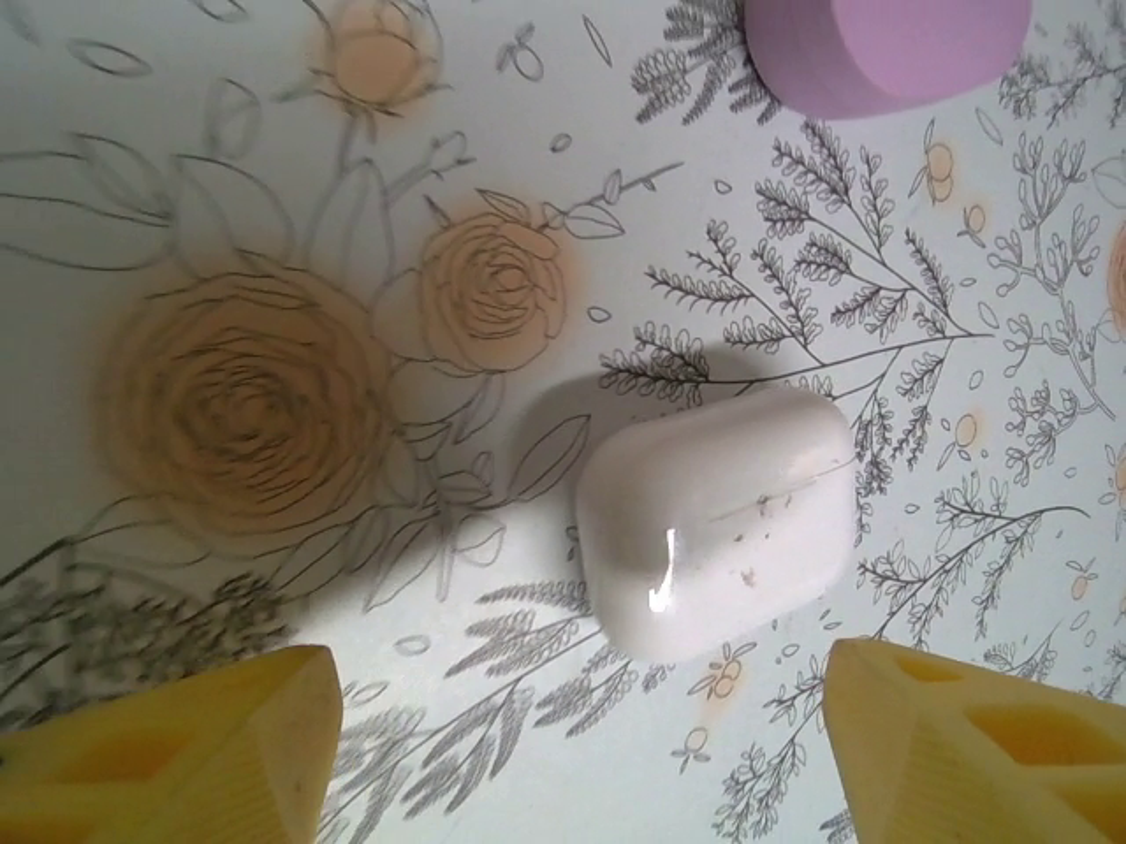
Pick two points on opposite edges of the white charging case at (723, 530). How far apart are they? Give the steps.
Actual size ≈ 4.2 cm
Opposite edges: (691, 411), (751, 628)
Size in the image = √((751 − 691)² + (628 − 411)²) = 225 px
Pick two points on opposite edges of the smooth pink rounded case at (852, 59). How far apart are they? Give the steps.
Actual size ≈ 5.2 cm
Opposite edges: (753, 59), (1012, 59)
Size in the image = 1012 − 753 = 259 px
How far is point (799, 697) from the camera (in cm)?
16.4
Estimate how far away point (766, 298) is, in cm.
14.3
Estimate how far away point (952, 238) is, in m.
0.170
